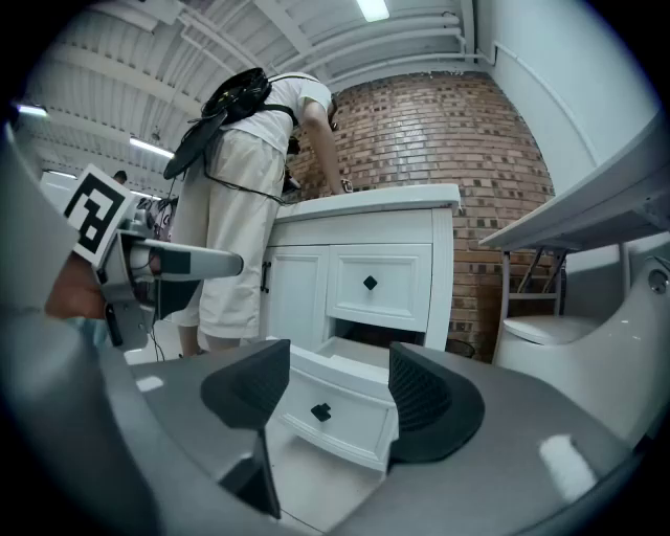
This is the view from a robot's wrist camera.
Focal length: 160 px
<question>what depth is the drawer at (338, 403) at</question>
<answer>I'd say 20.6 cm.</answer>
<question>For this image, determine the depth of the surface at (415, 156).</question>
<answer>Estimated at 79.1 cm.</answer>
<question>Camera distance of the surface at (295, 385)?</question>
<answer>I'd say 24.9 cm.</answer>
<question>am i right that the surface at (345, 213) is further from camera than the surface at (239, 269)
Answer yes or no.</question>
<answer>Yes.</answer>
<question>Between the surface at (369, 293) and the surface at (424, 252), which is nearer the lens?</question>
<answer>The closer one is the surface at (424, 252).</answer>
<question>Where along the depth axis is the surface at (414, 275), counting from the camera?</question>
<answer>Roughly 36.6 cm from the viewpoint.</answer>
<question>Estimate the real-world distance between the drawer at (338, 403) and the surface at (345, 213).</question>
<answer>Somewhere around 45.8 cm.</answer>
